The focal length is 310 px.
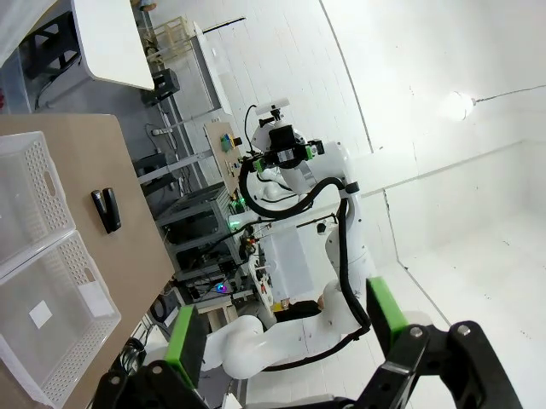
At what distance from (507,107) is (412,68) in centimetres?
152.0

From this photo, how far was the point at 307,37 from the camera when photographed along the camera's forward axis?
128.77 inches

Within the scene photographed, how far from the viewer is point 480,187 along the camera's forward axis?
137.27 inches

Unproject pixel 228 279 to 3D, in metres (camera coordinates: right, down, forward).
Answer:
(-0.340, 0.584, 2.608)

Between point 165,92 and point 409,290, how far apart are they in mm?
3653

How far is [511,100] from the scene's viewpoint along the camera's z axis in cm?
307.4

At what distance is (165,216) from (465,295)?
10.113ft

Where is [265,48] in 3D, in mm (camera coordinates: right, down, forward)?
(-23, -1944, 3360)

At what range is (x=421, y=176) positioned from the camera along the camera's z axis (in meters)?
3.56

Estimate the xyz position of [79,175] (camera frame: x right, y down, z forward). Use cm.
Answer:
(-49.2, -9.3, 70.4)

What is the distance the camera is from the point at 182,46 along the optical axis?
348.4 cm

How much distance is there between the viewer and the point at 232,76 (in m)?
3.49

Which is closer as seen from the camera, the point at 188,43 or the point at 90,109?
the point at 90,109

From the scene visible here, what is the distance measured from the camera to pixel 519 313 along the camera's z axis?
2.10 metres

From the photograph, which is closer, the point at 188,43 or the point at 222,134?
the point at 222,134

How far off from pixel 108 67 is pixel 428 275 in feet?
12.28

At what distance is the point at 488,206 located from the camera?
353.7cm

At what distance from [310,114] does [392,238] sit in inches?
74.88

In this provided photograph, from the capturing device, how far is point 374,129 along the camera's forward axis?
11.436 ft

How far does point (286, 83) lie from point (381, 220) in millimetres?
2073

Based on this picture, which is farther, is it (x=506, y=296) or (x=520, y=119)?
(x=520, y=119)
